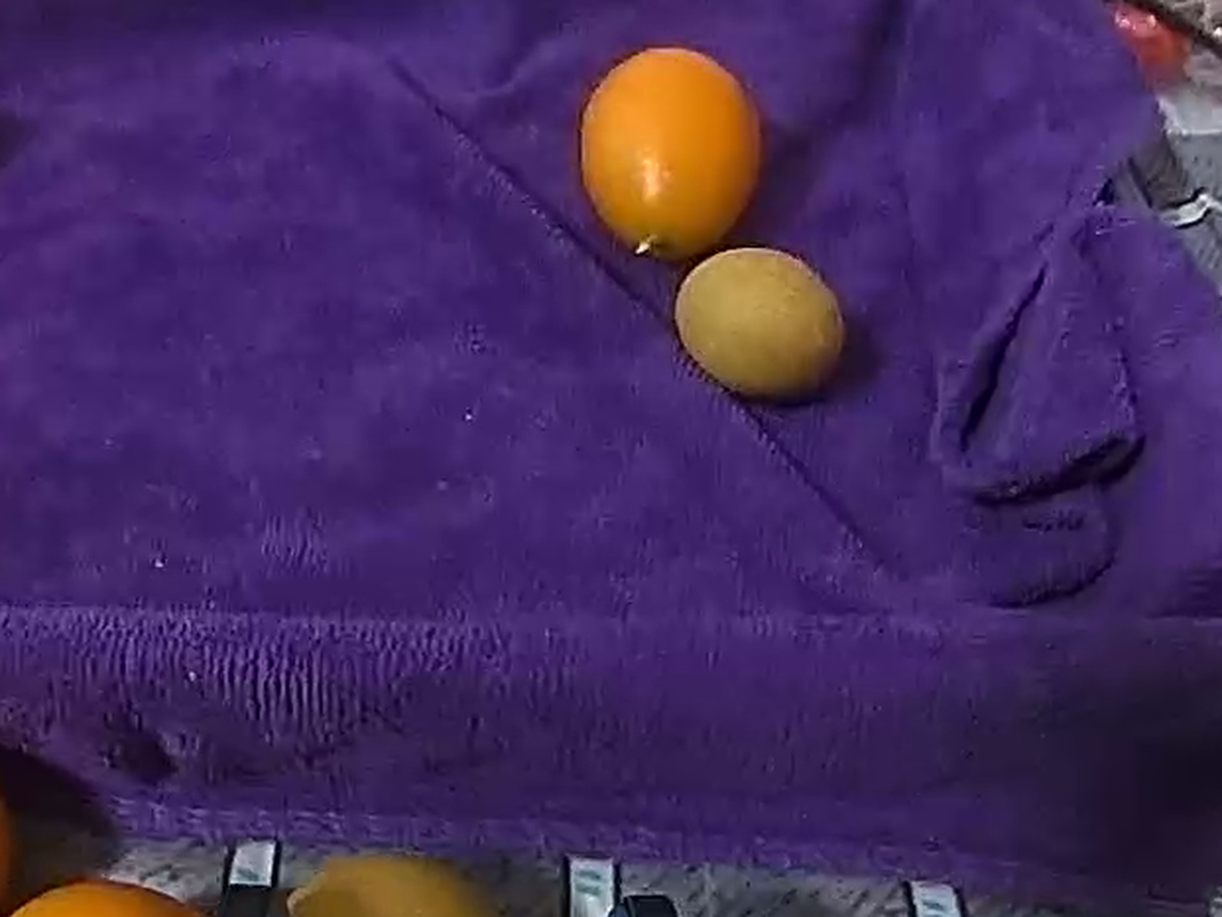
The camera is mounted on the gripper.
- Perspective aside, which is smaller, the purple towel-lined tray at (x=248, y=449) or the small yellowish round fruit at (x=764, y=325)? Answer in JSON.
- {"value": "small yellowish round fruit"}
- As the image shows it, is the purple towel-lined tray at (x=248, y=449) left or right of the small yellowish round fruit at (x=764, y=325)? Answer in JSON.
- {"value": "left"}
